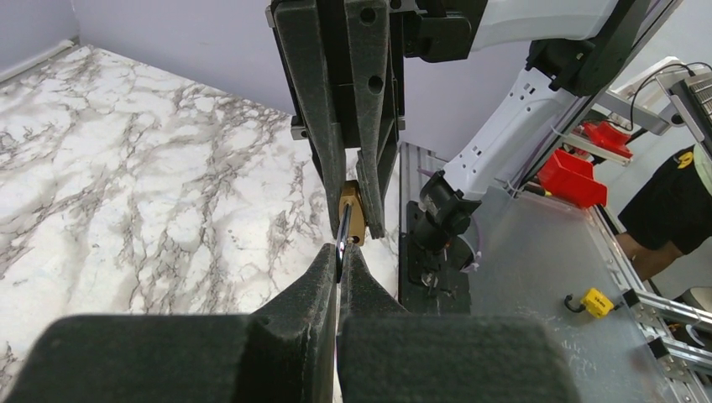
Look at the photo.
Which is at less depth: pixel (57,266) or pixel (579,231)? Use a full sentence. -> Looking at pixel (57,266) and pixel (579,231), what sits nearer the lens is pixel (57,266).
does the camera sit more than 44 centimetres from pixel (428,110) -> Yes
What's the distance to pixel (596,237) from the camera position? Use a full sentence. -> The distance from the camera to pixel (596,237) is 89.4 centimetres.
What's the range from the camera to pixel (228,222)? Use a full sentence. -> The depth of pixel (228,222) is 55.4 centimetres.
